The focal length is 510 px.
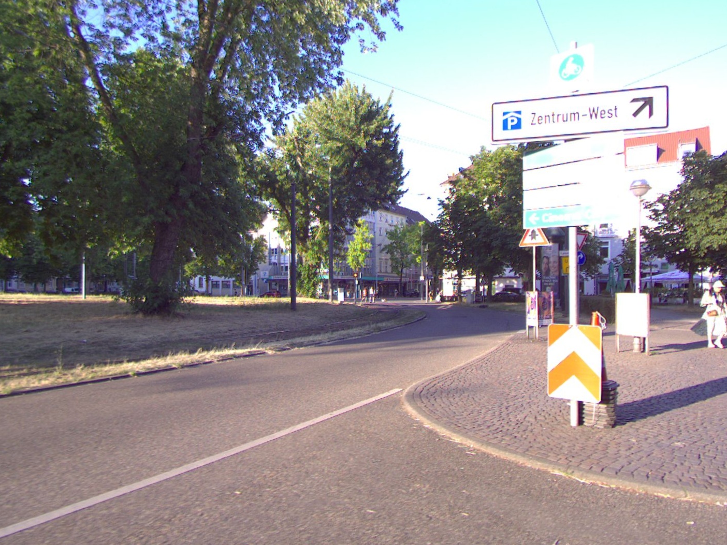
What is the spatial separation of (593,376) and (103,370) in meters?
7.40

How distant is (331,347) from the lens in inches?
475

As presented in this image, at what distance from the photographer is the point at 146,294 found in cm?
1743

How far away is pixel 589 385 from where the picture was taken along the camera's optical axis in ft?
17.7

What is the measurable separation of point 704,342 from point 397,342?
7.52 metres

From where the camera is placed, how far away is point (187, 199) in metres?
16.1

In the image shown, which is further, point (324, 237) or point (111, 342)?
point (324, 237)

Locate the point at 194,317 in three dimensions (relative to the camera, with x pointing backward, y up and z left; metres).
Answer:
(-17.90, -1.55, 6.09)

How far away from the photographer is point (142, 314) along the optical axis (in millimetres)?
17252

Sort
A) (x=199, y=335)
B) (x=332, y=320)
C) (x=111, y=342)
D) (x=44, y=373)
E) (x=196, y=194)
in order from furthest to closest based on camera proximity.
(x=332, y=320)
(x=196, y=194)
(x=199, y=335)
(x=111, y=342)
(x=44, y=373)

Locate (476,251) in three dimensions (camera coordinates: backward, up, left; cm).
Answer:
(-4793, 180, -1034)

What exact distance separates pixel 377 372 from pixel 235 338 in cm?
687

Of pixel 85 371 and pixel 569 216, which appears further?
pixel 85 371

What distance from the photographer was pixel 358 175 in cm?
5035

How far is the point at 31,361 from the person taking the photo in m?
9.53

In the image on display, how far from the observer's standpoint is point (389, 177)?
44142 mm

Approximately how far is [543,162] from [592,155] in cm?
47

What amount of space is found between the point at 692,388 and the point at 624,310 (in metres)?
4.26

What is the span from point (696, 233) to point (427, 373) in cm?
2225

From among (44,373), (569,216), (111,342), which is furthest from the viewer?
(111,342)

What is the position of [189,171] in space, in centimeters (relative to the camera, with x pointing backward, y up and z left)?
(-1790, 350, 626)

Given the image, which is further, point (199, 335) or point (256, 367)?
point (199, 335)

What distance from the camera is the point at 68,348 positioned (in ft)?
37.3
